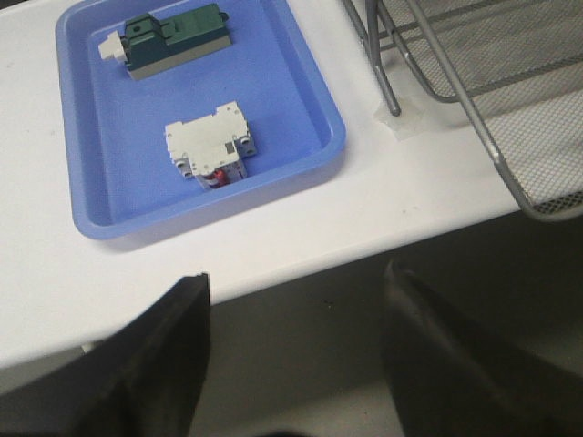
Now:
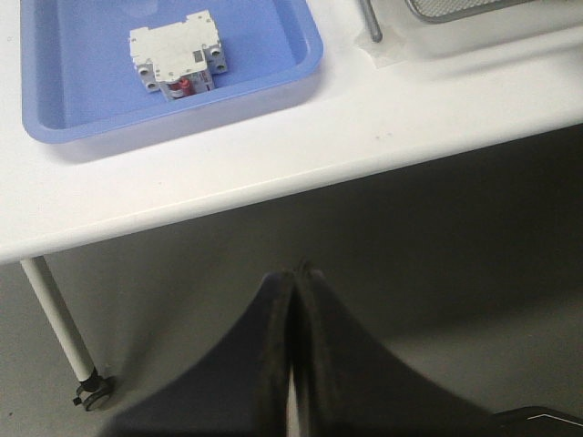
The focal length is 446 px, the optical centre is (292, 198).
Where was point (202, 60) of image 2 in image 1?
[234, 151]
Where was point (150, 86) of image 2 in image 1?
[187, 174]
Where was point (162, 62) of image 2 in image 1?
[197, 155]
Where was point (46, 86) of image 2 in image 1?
[92, 183]
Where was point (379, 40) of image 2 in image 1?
[398, 114]
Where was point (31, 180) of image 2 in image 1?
[84, 273]
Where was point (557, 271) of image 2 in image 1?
out of view
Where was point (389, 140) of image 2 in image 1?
[416, 214]
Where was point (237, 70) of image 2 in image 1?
[266, 152]
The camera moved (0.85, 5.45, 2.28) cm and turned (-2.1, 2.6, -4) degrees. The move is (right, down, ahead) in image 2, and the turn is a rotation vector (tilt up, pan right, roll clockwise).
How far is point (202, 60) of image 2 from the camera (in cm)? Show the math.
Same point in image 1: (234, 151)
Lens distortion: small
With the camera's turn undone = (234, 151) rotated by (2.1, -2.6, 4) degrees = (217, 129)
Disparity in y = 129 - 60 = 69 px
Pixels from centre = 129 - 198 = -69 px
Depth = (focal length · move down - pixels from centre · move ahead) / disparity = (446 · 5.45 - (-69) · 2.28) / 69 = (2430.7 - (-157.32)) / 69 = 2588.02 / 69 = 37.5 cm
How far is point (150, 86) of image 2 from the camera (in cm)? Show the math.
Same point in image 1: (187, 174)
Lens distortion: small
With the camera's turn undone = (187, 174) rotated by (2.1, -2.6, 4) degrees = (168, 149)
Disparity in y = 149 - 86 = 63 px
Pixels from centre = 149 - 198 = -49 px
Depth = (focal length · move down - pixels from centre · move ahead) / disparity = (446 · 5.45 - (-49) · 2.28) / 63 = (2430.7 - (-111.72)) / 63 = 2542.42 / 63 = 40.4 cm
